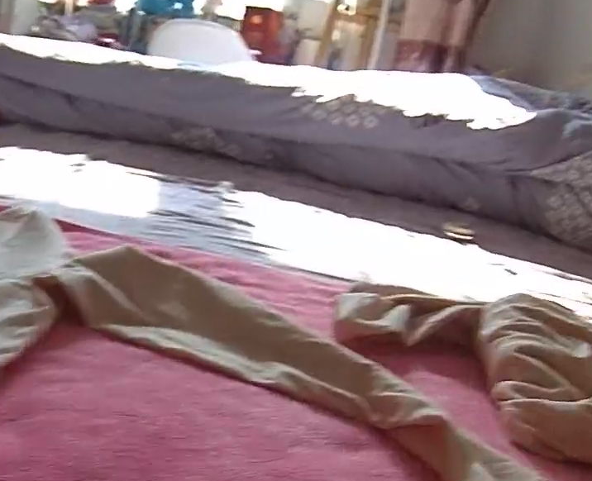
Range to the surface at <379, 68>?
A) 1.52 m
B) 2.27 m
B) 2.27 m

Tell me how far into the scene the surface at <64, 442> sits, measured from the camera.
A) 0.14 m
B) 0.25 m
B) 0.25 m

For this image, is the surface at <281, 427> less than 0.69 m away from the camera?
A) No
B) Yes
B) Yes

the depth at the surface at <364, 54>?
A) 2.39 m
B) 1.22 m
A) 2.39 m

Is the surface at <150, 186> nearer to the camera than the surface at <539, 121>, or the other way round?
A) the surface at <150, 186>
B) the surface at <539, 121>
A) the surface at <150, 186>

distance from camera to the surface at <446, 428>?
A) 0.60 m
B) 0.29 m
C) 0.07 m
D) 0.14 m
B) 0.29 m

